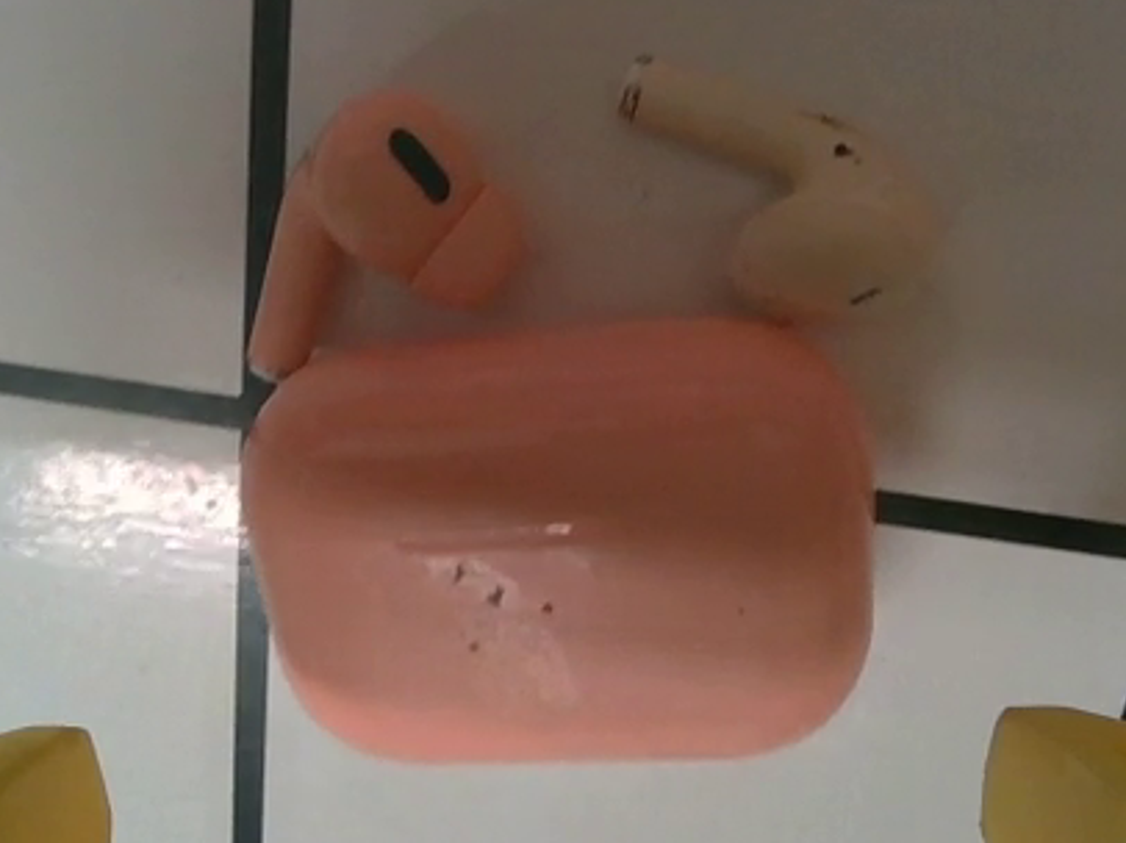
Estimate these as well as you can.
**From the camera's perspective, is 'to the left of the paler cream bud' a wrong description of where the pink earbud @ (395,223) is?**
No

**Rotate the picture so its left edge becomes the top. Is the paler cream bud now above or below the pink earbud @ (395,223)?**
Below

